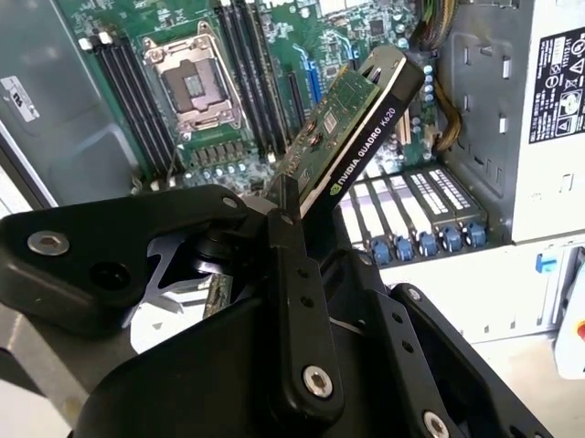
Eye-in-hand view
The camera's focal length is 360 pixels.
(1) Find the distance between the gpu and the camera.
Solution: 13.4 centimeters.
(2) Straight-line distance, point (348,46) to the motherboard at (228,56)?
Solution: 11.3 centimeters.
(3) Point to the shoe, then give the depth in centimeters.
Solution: No shoe in this image.
